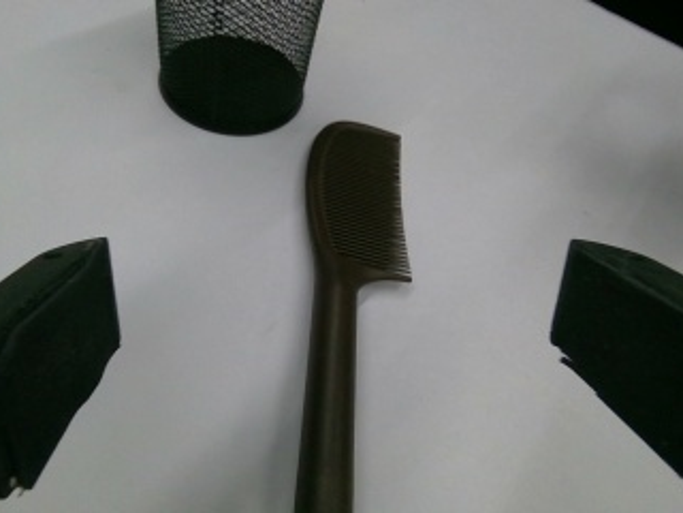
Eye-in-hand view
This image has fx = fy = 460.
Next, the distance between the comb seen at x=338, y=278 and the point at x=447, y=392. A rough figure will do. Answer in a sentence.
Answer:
In the real scene, the comb seen at x=338, y=278 and the point at x=447, y=392 are separated by 65 millimeters, point to point.
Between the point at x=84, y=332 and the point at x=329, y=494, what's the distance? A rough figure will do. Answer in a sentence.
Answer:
The actual distance between the point at x=84, y=332 and the point at x=329, y=494 is close to 100 millimeters.
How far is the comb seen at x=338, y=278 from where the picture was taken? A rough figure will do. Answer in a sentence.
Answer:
Along the camera's viewing axis, the comb seen at x=338, y=278 is 200 millimeters out.
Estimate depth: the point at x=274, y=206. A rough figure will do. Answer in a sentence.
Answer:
The point at x=274, y=206 appears at a camera distance of 227 millimeters.
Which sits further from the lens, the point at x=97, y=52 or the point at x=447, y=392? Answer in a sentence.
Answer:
Of the pair the point at x=447, y=392 and the point at x=97, y=52, the one farther out is the point at x=97, y=52.
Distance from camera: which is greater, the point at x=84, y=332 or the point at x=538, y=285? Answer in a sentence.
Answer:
Given the point at x=84, y=332 and the point at x=538, y=285, the farther one from the lens is the point at x=538, y=285.
